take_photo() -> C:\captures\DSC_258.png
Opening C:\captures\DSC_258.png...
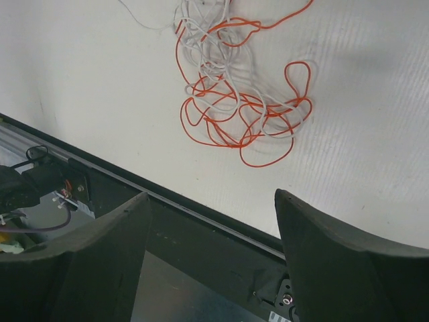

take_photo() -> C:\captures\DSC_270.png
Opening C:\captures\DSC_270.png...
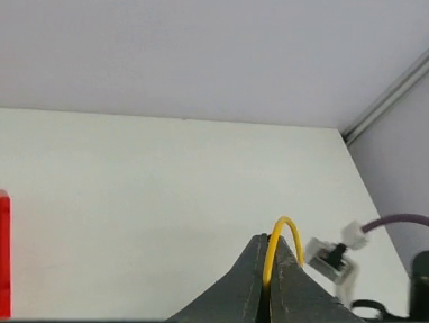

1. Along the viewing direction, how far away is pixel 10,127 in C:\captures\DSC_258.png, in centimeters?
63 cm
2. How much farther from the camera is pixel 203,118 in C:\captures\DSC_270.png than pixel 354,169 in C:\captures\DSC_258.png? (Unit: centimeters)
59 cm
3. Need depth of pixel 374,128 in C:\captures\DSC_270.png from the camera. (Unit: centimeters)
100 cm
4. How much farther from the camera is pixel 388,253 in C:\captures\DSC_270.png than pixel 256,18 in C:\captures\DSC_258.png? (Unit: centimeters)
61 cm
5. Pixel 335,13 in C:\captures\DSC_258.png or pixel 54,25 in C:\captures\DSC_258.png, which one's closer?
pixel 335,13 in C:\captures\DSC_258.png
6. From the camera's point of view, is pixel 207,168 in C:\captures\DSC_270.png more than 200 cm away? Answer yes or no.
no
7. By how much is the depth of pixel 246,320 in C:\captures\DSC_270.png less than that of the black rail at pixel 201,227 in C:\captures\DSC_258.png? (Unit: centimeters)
34 cm
